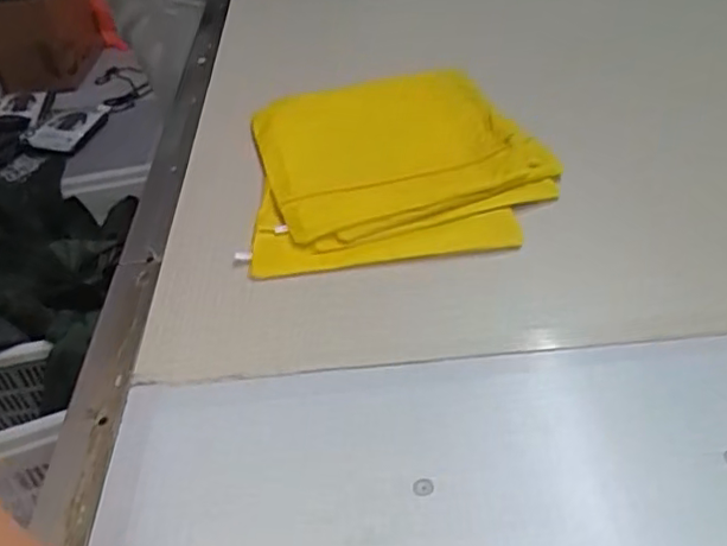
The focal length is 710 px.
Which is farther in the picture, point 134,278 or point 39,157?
point 39,157

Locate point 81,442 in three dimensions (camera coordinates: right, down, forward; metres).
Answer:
(-0.227, 0.136, 0.566)

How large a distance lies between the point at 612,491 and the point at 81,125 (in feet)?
7.469

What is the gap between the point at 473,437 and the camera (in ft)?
1.735

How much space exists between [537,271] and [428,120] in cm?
27.9

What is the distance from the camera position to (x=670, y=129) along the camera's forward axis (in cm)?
81.0

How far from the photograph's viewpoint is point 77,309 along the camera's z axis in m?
1.256

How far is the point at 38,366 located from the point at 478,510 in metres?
1.004

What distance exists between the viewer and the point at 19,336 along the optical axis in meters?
1.253

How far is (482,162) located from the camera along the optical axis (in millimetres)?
789

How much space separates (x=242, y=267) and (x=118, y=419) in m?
0.197

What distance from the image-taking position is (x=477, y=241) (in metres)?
0.699

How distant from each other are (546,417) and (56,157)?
2.103 meters

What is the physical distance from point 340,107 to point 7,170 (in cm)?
175.5

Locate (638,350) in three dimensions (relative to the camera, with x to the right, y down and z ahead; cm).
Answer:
(22.8, 6.4, 58.9)

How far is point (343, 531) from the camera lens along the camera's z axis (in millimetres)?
483

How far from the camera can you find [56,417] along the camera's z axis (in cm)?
108.6

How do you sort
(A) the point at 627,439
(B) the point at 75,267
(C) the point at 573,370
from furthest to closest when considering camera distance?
1. (B) the point at 75,267
2. (C) the point at 573,370
3. (A) the point at 627,439

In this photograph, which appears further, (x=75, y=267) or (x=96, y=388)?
(x=75, y=267)

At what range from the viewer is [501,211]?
738 millimetres

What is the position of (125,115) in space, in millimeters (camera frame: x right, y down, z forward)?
(-812, -536, 2396)

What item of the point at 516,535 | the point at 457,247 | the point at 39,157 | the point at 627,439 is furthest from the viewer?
the point at 39,157

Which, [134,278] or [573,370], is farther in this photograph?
[134,278]
